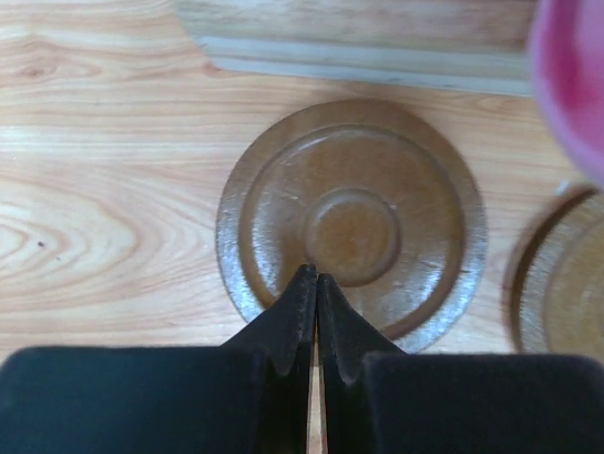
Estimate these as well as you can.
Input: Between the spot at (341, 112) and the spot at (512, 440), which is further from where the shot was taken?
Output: Looks like the spot at (341, 112).
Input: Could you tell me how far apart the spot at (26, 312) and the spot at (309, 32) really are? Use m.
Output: Straight line: 0.169 metres.
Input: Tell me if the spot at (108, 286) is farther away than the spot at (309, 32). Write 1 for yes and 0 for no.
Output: 1
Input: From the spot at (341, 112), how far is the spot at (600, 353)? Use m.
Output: 0.148 metres
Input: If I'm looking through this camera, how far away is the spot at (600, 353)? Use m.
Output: The depth is 0.176 metres.
